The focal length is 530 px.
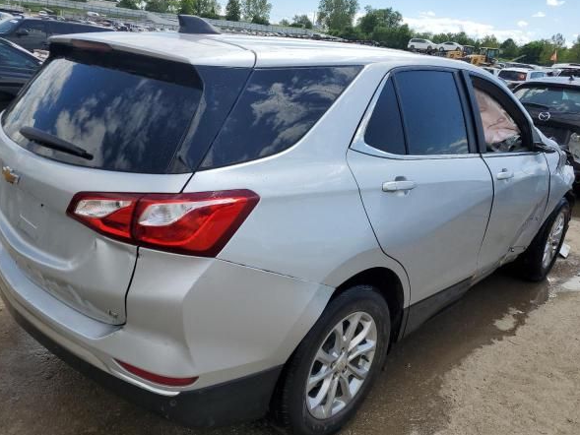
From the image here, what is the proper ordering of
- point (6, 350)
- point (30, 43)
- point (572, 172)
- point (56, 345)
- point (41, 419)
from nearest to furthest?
point (56, 345) < point (41, 419) < point (6, 350) < point (572, 172) < point (30, 43)

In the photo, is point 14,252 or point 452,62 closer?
point 14,252

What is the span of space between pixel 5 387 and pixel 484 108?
126 inches

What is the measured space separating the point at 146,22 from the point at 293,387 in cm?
7644

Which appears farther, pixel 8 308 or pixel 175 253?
pixel 8 308

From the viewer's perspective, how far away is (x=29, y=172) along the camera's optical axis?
80.0 inches

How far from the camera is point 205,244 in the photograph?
1.73 meters

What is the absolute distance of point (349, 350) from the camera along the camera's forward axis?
7.82 ft

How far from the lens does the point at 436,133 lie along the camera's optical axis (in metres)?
2.84

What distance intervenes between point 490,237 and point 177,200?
88.7 inches

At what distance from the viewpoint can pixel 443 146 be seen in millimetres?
2873

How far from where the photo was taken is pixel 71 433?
2.36m

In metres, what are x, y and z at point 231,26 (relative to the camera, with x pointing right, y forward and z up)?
(-6.35, 58.04, 20.92)

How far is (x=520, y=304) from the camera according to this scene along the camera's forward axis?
416 cm

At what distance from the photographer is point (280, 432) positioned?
7.76ft

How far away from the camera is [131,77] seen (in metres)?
2.04

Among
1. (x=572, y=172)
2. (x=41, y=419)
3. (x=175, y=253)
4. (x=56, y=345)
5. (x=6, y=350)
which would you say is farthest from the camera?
(x=572, y=172)

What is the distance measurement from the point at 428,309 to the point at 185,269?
1655mm

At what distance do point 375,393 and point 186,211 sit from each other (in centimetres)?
168

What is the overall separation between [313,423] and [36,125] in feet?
5.67

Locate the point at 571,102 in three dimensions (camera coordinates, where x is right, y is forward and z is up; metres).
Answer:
(3.94, 7.39, 1.60)

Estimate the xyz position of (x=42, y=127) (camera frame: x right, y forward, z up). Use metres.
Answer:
(-1.01, 2.17, 0.37)
